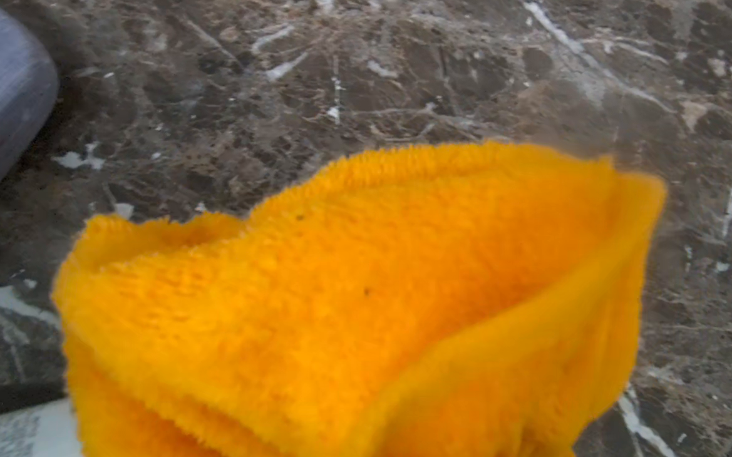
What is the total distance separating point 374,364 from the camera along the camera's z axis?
0.070 meters

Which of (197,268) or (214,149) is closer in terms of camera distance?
(197,268)

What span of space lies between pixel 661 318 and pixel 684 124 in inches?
3.74

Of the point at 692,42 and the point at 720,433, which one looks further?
the point at 692,42

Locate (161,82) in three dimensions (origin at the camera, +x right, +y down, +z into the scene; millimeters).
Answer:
(-102, -68, 224)

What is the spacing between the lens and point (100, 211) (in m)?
0.214

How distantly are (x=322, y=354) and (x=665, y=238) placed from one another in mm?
204

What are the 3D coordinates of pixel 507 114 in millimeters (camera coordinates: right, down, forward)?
(73, -54, 214)

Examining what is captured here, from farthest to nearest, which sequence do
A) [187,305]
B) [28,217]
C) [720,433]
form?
[28,217]
[720,433]
[187,305]

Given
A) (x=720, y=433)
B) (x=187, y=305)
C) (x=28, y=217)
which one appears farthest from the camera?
(x=28, y=217)

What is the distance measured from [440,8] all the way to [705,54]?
0.143 meters

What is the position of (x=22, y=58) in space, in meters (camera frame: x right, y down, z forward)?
(-0.149, -0.069, 0.200)

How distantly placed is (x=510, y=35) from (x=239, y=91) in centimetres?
14.2

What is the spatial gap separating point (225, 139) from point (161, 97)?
0.038 meters

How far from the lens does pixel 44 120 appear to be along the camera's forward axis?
215mm

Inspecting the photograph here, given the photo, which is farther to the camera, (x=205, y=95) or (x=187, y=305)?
(x=205, y=95)

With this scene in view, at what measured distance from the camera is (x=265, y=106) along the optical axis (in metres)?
0.220

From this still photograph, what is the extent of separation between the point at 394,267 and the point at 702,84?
234mm

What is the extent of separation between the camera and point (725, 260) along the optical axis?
0.197m

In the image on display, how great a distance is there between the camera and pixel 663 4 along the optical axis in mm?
221

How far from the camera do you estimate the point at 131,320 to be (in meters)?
0.077

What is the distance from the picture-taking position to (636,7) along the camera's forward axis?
22.1 cm

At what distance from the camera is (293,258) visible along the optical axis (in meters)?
0.076
